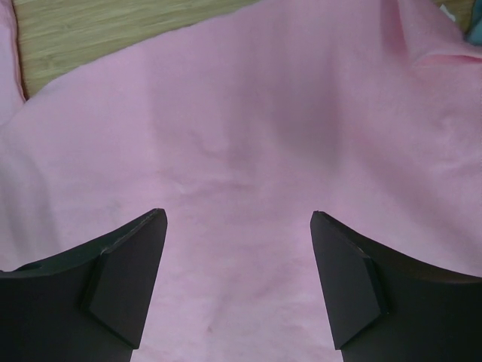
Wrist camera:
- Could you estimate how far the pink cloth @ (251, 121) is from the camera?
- ~8.7 in
